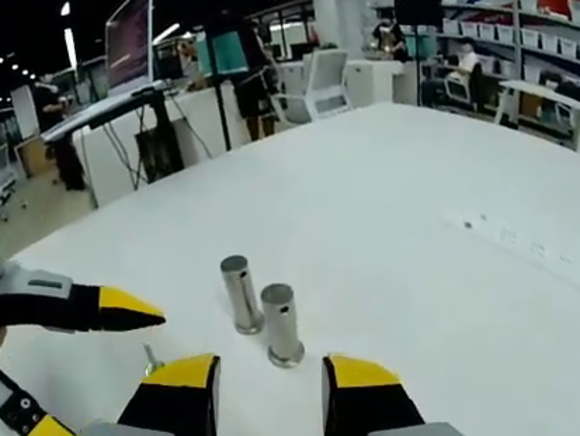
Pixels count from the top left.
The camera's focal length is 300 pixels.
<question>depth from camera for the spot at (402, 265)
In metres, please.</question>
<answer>0.269 metres</answer>
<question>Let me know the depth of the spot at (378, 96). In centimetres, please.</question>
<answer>312.8 centimetres</answer>
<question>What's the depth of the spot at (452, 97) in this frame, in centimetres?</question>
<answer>339.8 centimetres</answer>
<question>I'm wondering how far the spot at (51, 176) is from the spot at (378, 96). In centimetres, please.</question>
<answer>461.9 centimetres</answer>
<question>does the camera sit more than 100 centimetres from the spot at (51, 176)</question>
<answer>yep</answer>
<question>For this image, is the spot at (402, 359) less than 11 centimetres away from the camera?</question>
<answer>nope</answer>
